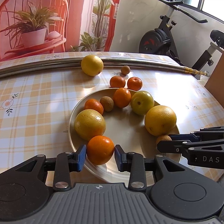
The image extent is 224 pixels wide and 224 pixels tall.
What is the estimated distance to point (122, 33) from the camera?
1340 millimetres

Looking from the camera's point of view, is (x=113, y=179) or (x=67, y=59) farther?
(x=67, y=59)

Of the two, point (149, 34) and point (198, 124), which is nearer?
point (198, 124)

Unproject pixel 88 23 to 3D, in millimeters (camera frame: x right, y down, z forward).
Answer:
(-142, -600, 707)

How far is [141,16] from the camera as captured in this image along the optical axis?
121.1 cm

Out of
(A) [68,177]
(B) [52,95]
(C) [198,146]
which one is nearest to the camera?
(A) [68,177]

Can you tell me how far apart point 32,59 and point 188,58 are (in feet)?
4.568

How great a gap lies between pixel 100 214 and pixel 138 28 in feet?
5.610

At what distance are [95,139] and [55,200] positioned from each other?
0.339 ft

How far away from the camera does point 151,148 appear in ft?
0.688

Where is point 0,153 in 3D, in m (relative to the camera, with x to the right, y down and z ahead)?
(-0.181, 0.068, 0.143)

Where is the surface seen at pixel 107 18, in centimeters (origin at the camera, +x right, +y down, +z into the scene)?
(-1.1, -72.2, 80.1)

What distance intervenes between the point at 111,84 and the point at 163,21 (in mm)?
1214

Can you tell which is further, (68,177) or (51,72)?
(51,72)

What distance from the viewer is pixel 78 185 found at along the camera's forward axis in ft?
0.188

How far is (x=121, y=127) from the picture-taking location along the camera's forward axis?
231 millimetres

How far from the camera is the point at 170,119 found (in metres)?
0.201

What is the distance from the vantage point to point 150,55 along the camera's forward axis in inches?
22.83

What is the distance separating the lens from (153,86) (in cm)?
36.2

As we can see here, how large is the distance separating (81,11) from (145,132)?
0.790 m

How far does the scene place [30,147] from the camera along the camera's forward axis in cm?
17.0

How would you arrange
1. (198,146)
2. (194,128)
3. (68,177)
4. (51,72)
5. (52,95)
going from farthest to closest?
(51,72) → (194,128) → (52,95) → (198,146) → (68,177)

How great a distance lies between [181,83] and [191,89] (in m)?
0.042
